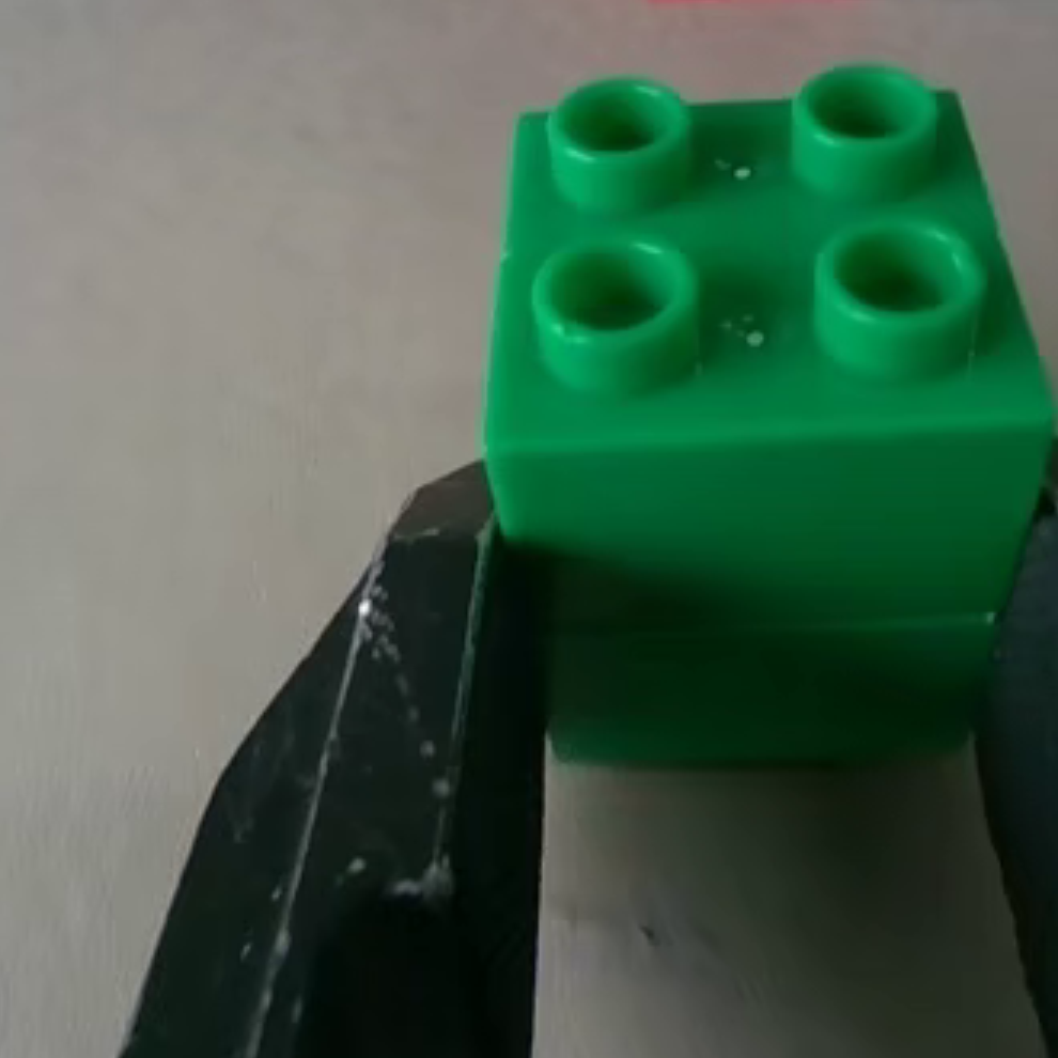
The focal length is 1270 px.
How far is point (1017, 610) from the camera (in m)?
0.08
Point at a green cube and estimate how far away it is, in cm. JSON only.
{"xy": [774, 408], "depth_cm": 7.3}
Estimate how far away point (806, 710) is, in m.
0.09
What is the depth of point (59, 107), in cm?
15.3
